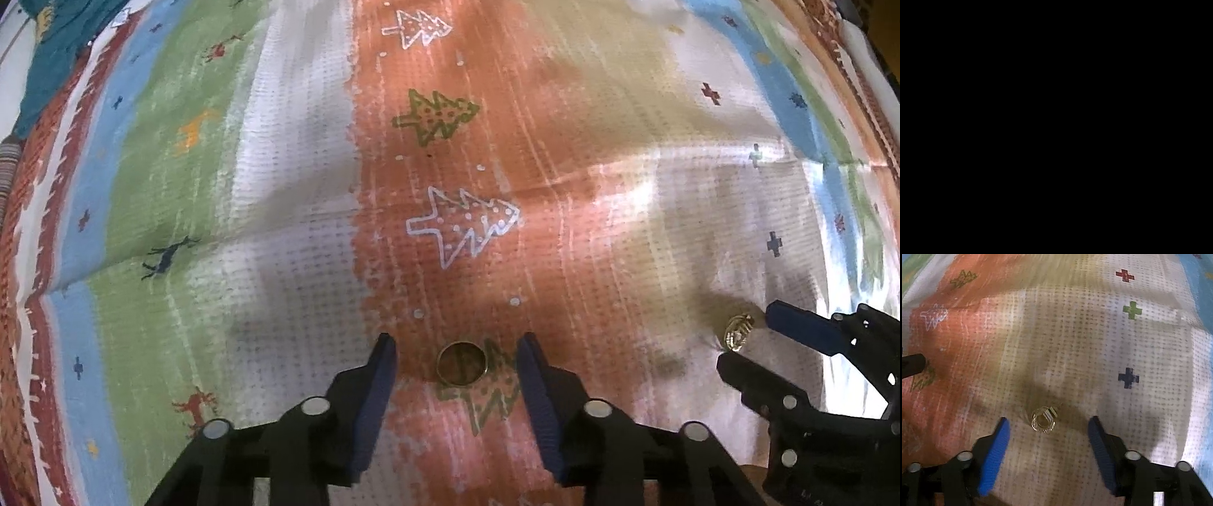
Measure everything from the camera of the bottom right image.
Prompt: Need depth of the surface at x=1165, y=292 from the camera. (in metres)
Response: 0.143 m

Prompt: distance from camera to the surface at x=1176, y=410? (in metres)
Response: 0.112 m

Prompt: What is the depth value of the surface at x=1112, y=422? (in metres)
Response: 0.119 m

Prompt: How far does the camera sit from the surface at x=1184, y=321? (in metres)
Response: 0.122 m

